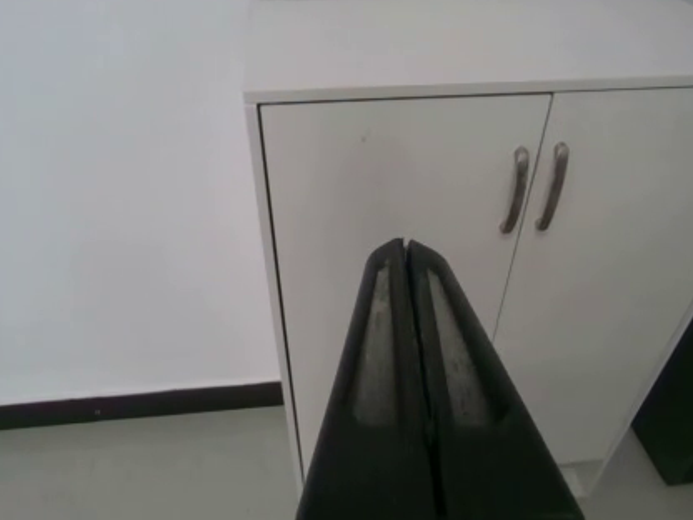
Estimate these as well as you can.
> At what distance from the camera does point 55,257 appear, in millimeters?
That's 772 mm.
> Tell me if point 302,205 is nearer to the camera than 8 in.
No.
